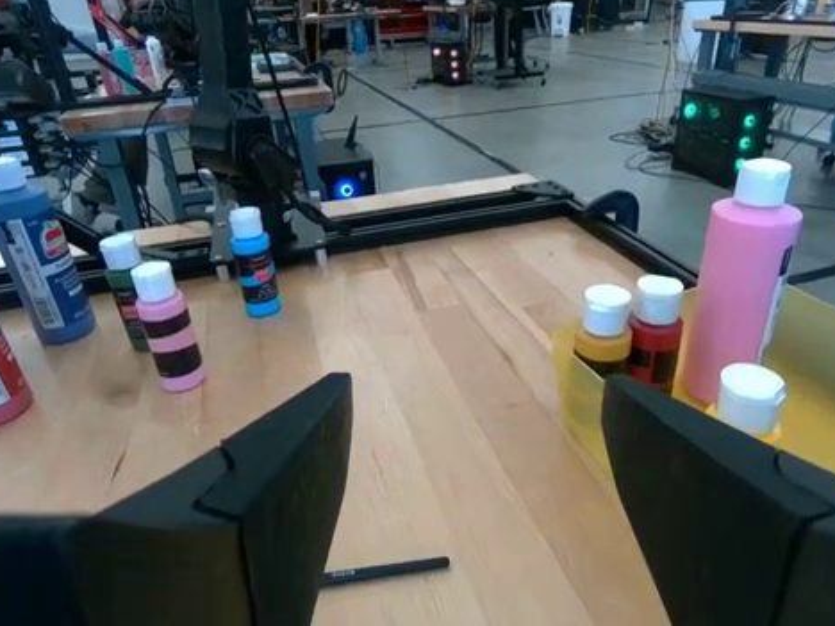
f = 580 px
Relative to my gripper, is the pink bottle at (755, 223) on the left or the right? right
Gripper needs to go left or right to reach the white cap at (766, 172)? right
How far is the white cap at (766, 172) from where the picture was taken? about 33.1 centimeters
Quick check: fingertips to the pink bottle at (755, 223), along the approach axis, how far? about 23.2 centimeters
